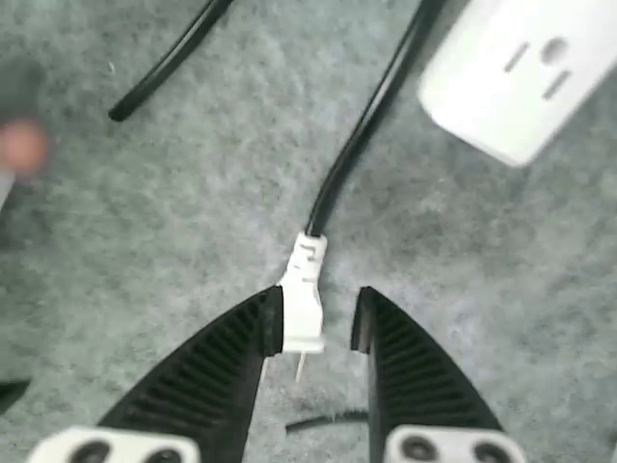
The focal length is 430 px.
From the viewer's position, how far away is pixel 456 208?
13.4 centimetres

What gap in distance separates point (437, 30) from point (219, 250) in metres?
0.090

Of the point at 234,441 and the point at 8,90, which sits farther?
the point at 8,90

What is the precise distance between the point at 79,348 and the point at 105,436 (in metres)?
0.103

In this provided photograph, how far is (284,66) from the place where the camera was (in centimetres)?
11.6

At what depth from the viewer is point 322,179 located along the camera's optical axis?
0.428ft

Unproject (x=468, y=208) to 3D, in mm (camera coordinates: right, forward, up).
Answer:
(46, 134, 7)

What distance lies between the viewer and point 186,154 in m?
0.128

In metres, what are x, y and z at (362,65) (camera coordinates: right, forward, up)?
(0.012, 0.116, 0.044)

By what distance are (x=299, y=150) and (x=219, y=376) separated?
0.066 metres

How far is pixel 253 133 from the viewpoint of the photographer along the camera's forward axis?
0.408 feet

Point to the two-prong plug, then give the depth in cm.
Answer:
[304, 307], 14.9 cm

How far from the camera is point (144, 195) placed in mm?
134

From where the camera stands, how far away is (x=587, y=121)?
4.79 inches

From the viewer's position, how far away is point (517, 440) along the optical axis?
0.180m

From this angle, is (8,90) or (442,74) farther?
(8,90)

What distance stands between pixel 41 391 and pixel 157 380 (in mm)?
117
